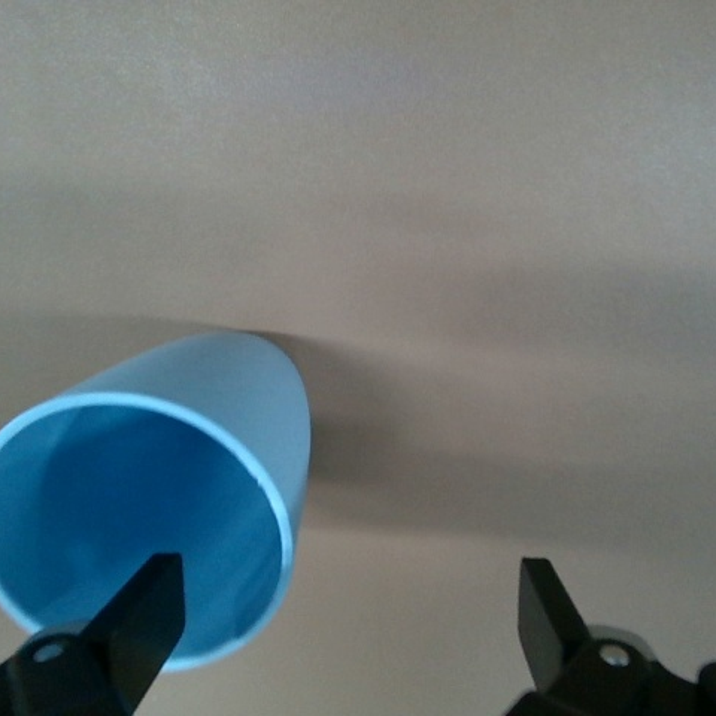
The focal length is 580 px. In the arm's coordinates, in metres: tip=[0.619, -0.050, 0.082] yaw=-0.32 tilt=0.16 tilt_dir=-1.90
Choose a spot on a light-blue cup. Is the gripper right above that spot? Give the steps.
Light-blue cup: at (103, 498)
Going straight down, the gripper lands at: (367, 448)
Error right in the picture ≈ -0.082 m
Error up in the picture ≈ 0.011 m, after correcting for the viewing angle (in raw pixels, the point is below the landing spot)
Picture right, in the arm's axes = (cos(yaw), sin(yaw)) = (cos(-0.32), sin(-0.32)) = (0.949, -0.315)
Picture up, in the arm's axes = (-sin(yaw), cos(yaw)) = (0.315, 0.949)
Move = error right × picture right + error up × picture up = -0.082 × (0.949, -0.315) + 0.011 × (0.315, 0.949) = (-0.074, 0.036) m
New position = tip + move = (0.619, -0.050) + (-0.074, 0.036) = (0.545, -0.014) m
Length of the move = √((-0.074)² + 0.036²) = 0.082 m
Lined up (within 0.02 m)? 0.082 ≥ 0.02, so no
